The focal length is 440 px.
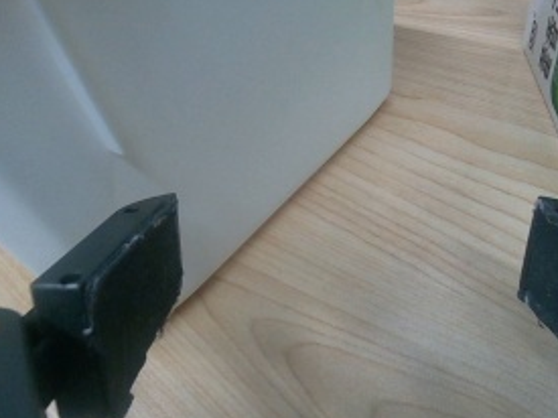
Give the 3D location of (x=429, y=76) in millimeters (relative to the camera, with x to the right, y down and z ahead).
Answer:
(75, -66, 213)

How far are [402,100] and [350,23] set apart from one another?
6.3 centimetres

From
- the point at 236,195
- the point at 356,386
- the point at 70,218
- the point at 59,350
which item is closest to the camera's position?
the point at 59,350

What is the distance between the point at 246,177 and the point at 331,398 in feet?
0.231

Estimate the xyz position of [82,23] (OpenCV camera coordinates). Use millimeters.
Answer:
(-37, -35, 84)

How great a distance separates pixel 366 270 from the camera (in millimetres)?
146

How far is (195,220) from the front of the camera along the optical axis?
132 millimetres

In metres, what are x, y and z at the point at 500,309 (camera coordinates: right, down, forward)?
(0.066, 0.030, 0.128)

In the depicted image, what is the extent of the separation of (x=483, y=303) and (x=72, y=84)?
0.403ft

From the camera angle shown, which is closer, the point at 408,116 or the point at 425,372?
the point at 425,372

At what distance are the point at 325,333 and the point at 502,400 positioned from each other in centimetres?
5.1

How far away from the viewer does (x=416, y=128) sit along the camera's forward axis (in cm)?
18.8

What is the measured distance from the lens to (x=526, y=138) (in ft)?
0.564

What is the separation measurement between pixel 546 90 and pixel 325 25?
4.28 inches

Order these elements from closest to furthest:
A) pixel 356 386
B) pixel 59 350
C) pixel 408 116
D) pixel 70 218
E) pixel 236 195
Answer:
pixel 59 350, pixel 70 218, pixel 356 386, pixel 236 195, pixel 408 116

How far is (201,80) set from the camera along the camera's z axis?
0.368 feet

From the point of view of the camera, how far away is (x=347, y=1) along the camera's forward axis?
0.478 ft

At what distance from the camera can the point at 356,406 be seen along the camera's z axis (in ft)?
0.387

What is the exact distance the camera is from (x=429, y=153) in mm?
177

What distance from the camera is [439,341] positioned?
0.411 feet

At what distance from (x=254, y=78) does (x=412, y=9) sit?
18.4 cm

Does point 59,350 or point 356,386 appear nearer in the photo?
point 59,350
